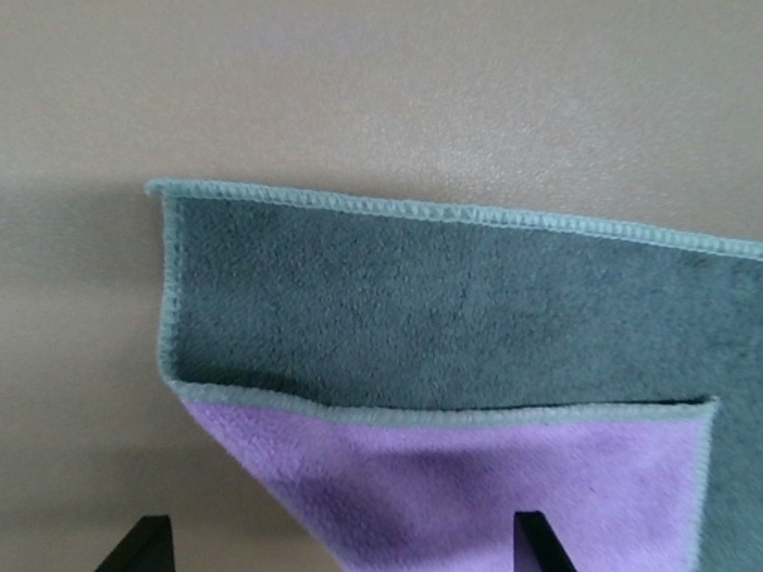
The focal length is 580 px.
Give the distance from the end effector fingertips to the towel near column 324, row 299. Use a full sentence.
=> Distance from the claw tips to the towel near column 324, row 299 is estimated at 6.6 centimetres.
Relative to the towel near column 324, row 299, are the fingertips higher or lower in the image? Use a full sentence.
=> The fingertips are lower in the image.
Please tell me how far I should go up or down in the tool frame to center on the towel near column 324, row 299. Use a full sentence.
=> The TCP, moving up or down in the gripper's own frame to center on the towel near column 324, row 299, needs to go 6.0 centimetres up.
